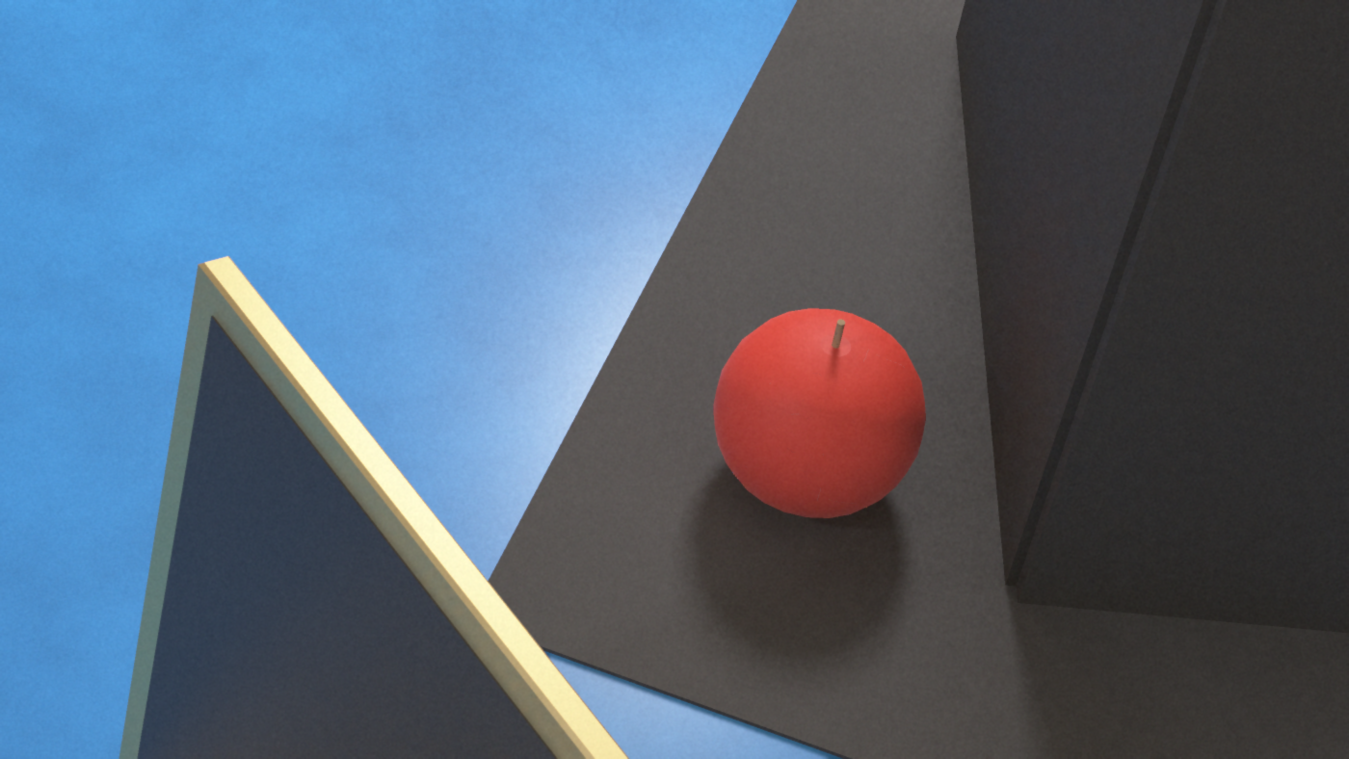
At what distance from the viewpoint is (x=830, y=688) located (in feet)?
2.653

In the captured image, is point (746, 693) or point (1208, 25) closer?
point (1208, 25)

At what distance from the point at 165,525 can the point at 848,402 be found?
9.34 inches

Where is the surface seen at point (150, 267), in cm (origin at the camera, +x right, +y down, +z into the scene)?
(-17.5, -3.7, 89.7)

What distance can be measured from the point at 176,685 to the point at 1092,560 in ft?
0.968

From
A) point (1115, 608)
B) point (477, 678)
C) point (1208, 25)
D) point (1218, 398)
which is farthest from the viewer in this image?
point (1115, 608)

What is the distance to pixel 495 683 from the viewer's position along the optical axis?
0.547m

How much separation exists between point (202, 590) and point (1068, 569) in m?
0.296

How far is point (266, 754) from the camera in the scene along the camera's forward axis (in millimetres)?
644

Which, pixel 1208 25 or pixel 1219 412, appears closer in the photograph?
pixel 1208 25

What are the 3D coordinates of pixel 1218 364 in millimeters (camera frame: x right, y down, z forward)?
(154, -4, 762)

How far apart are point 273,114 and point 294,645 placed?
378 mm

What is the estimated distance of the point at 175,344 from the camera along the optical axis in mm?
874

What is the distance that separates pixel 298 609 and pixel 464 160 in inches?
14.40

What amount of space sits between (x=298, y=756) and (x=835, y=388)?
0.801 ft

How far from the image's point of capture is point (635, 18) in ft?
3.341

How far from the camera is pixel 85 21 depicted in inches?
38.50

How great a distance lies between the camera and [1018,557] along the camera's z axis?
2.741ft

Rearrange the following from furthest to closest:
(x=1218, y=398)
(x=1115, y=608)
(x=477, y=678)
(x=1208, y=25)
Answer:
1. (x=1115, y=608)
2. (x=1218, y=398)
3. (x=1208, y=25)
4. (x=477, y=678)

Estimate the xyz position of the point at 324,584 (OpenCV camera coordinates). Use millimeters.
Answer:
(-78, 46, 597)

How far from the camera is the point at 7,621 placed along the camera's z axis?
0.790 meters

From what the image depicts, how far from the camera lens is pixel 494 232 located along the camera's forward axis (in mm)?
929

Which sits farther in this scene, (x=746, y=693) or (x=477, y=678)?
(x=746, y=693)
